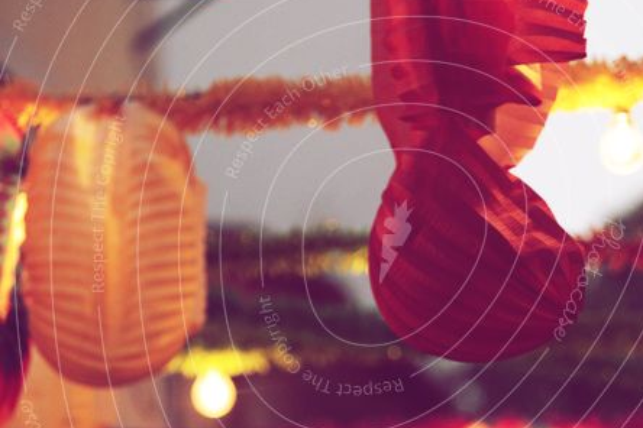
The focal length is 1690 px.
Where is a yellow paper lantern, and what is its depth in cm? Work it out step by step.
Location: (113, 245)
Endpoints: (113, 383), (125, 106)
Apparent span = sqrt((125 - 113)^2 + (383 - 106)^2) = 277 px
Real span: about 28.8 cm
Distance = focal length * real span / apparent span = 1690 * 28.8 / 277 = 175.7 cm
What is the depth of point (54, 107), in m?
1.749
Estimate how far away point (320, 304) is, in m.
1.740
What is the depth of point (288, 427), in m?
1.742
